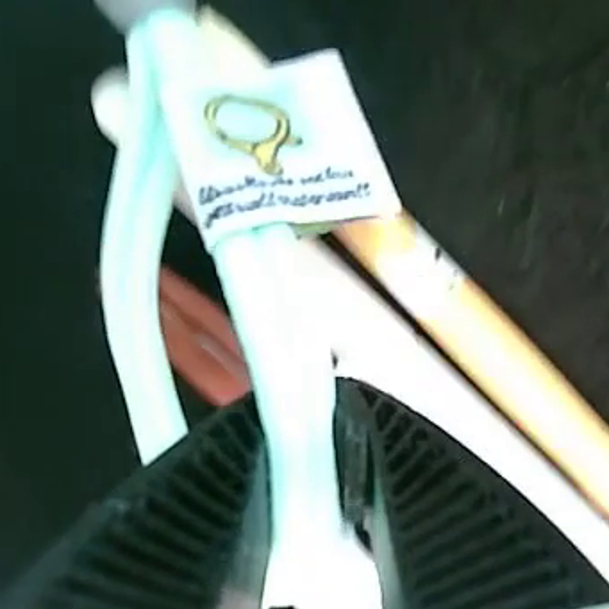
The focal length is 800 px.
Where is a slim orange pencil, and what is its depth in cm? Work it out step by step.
Pixel: (502, 367)
Opposite edges: (491, 401), (541, 352)
Span in the image = √((541 − 491)² + (401 − 352)²) = 70 px
Real span ≈ 1.4 cm
Distance from the camera = focal length × real span ÷ span in the image = 800 × 1.4 ÷ 70 = 16.0 cm
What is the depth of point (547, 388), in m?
0.158
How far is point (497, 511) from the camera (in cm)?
9.9
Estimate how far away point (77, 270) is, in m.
0.160
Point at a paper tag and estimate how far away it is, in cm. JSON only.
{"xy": [290, 161], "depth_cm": 12.4}
